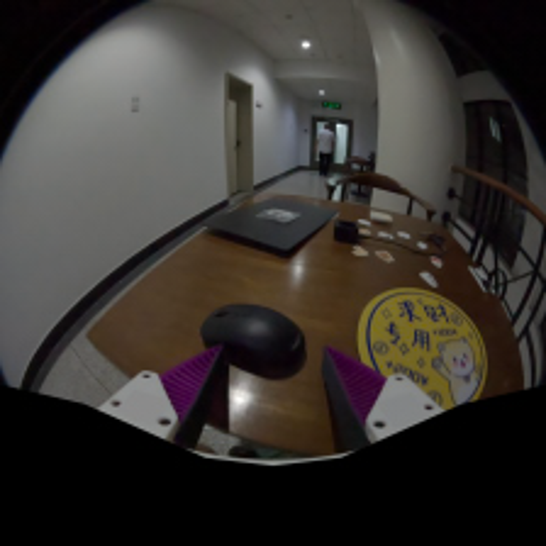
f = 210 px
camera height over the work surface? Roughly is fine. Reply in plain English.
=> The camera is 0.19 m above the work surface.
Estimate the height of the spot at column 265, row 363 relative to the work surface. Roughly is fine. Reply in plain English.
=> Measured up from the work surface, the spot at column 265, row 363 is at 0.02 m.
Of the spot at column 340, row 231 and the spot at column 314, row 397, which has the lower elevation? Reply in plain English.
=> The one that's lower is the spot at column 314, row 397.
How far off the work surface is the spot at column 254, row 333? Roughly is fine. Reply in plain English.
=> The spot at column 254, row 333 is 0.04 m above the work surface.
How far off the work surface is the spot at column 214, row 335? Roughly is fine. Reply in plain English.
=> Measured up from the work surface, the spot at column 214, row 335 is at 0.03 m.
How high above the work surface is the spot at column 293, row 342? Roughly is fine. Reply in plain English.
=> Measured up from the work surface, the spot at column 293, row 342 is at 0.03 m.
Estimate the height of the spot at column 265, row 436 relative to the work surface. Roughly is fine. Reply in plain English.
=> The spot at column 265, row 436 is 0.00 m above the work surface.
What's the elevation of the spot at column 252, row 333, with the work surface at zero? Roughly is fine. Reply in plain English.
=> Relative to the work surface, the height of the spot at column 252, row 333 is 0.04 m.
